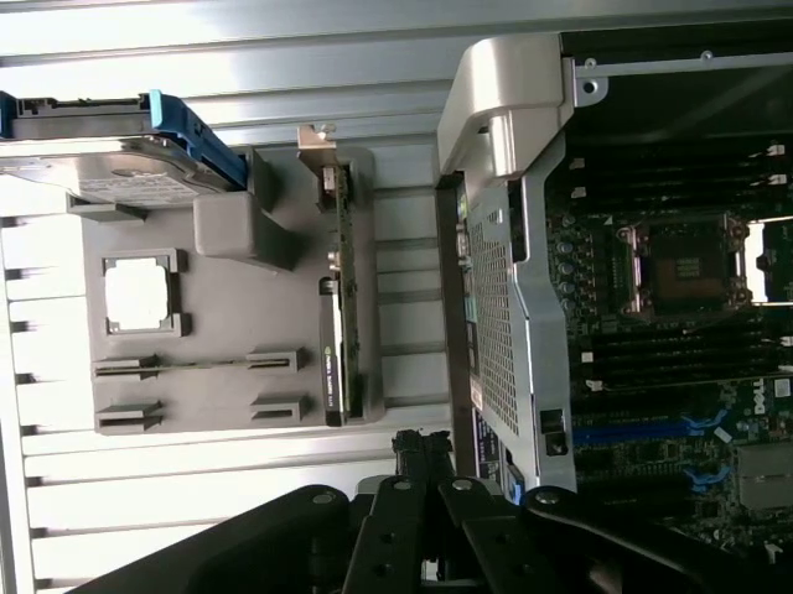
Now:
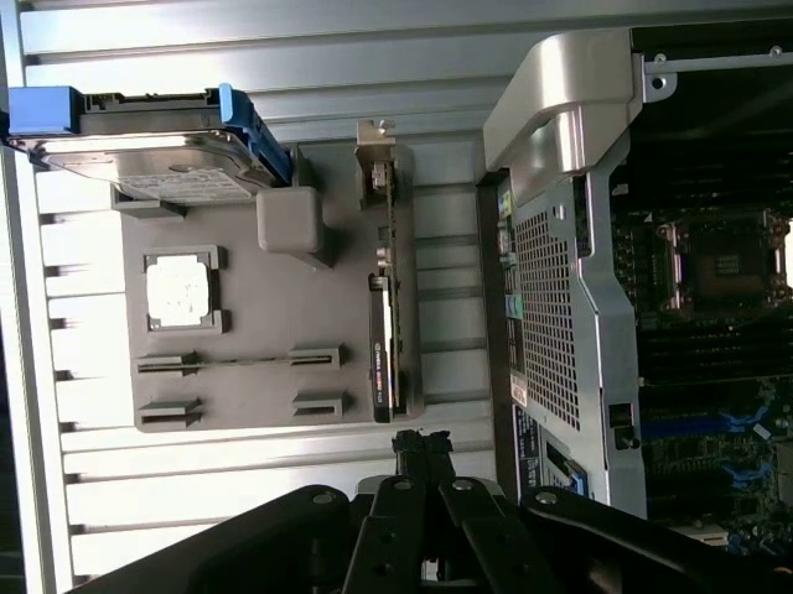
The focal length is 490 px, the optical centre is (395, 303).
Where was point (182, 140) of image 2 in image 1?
[118, 145]
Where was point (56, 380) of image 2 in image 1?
[17, 383]
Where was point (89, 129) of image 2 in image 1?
[22, 134]
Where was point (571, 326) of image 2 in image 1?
[510, 331]
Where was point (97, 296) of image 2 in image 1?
[58, 299]
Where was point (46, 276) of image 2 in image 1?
[7, 279]
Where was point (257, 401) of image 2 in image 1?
[217, 404]
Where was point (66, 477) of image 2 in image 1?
[27, 480]
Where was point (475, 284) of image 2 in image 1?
[437, 286]
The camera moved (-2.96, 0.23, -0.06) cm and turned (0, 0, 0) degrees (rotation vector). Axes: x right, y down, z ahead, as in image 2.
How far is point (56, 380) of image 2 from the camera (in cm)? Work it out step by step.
Match in image 1: (17, 383)
Lens distortion: small
Corrected for the turn = (17, 383) rotated by (0, 0, 0) degrees = (17, 383)
Shift in x = 17 - 56 = -39 px
Pixels from centre = 17 - 395 = -378 px
Depth = (focal length * move right - pixels from centre * move ahead) / shift = (490 * (-2.96) - (-378) * (-0.06)) / (-39) = (-1450.4 - 22.68) / (-39) = -1473.08 / (-39) = 37.8 cm
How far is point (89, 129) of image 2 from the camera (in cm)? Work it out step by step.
Match in image 1: (22, 134)
Lens distortion: small
Corrected for the turn = (22, 134) rotated by (0, 0, 0) degrees = (22, 134)
Shift in x = 22 - 89 = -67 px
Pixels from centre = 22 - 395 = -373 px
Depth = (focal length * move right - pixels from centre * move ahead) / shift = (490 * (-2.96) - (-373) * (-0.06)) / (-67) = (-1450.4 - 22.38) / (-67) = -1472.78 / (-67) = 22.0 cm
